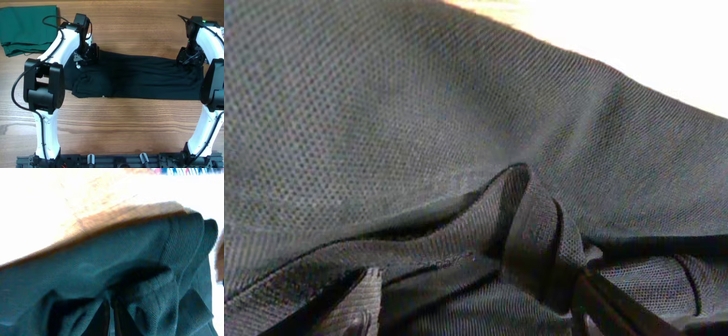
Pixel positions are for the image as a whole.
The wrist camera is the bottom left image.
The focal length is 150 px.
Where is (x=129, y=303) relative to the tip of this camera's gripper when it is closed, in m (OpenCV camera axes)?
(0.010, 0.000, 0.006)

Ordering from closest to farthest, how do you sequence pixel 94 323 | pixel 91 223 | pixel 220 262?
pixel 94 323
pixel 91 223
pixel 220 262

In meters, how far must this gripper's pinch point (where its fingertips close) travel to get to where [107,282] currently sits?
0.02

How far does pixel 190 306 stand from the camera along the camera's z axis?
136 mm

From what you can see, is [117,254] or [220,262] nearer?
[117,254]

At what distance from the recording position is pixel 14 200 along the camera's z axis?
0.08 metres

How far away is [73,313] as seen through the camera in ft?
0.35

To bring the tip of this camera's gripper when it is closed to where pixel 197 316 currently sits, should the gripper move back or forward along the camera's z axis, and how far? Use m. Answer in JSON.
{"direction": "forward", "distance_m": 0.040}

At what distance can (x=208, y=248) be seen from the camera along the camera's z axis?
110mm

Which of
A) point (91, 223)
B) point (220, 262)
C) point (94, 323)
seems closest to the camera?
point (94, 323)

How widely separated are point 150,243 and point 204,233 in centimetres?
4.0

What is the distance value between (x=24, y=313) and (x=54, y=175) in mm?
89

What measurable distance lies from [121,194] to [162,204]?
0.03 m

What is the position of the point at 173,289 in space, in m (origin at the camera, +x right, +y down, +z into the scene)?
(0.045, 0.028, 0.110)

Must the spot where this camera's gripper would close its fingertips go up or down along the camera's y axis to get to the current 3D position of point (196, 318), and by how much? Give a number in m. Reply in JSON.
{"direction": "down", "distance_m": 0.026}

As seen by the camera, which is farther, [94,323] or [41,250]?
[41,250]

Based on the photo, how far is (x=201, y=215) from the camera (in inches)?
3.94

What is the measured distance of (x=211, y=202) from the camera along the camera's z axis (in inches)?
3.81

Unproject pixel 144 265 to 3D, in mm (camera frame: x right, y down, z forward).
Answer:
(22, 9, 104)

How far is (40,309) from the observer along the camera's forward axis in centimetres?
10.4

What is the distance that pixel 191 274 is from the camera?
121mm

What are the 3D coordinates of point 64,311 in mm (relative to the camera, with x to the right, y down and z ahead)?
(-34, 42, 109)

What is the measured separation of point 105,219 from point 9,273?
0.07 m

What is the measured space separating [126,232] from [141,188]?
26mm

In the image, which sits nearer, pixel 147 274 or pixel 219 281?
pixel 147 274

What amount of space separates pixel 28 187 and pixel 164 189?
0.07 metres

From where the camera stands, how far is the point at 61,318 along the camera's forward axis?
110mm
